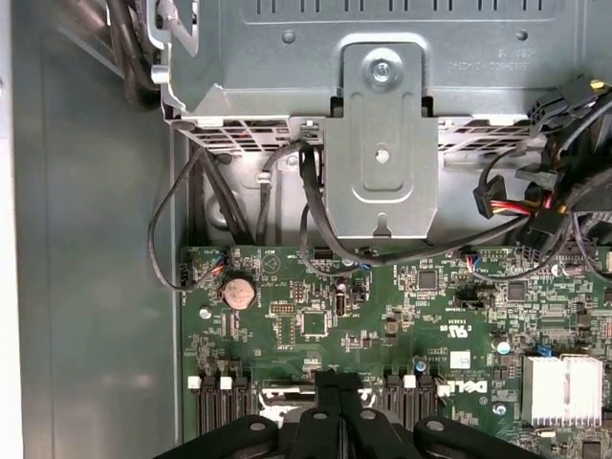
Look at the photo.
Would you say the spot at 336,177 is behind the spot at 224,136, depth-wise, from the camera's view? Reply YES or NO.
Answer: NO
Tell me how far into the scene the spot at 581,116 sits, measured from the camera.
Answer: 15.4 cm
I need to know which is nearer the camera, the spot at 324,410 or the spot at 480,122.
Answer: the spot at 324,410
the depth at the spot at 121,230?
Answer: 18.1 cm
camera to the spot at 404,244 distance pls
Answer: 25.7 cm
